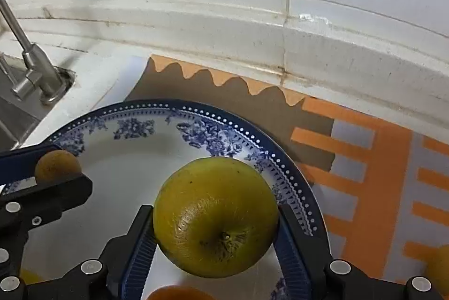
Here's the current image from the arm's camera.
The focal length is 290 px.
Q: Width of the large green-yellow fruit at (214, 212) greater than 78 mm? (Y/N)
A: N.
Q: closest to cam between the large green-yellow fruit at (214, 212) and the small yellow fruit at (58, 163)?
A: The large green-yellow fruit.
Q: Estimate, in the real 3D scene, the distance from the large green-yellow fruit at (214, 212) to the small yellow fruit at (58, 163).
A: 9.9 cm.
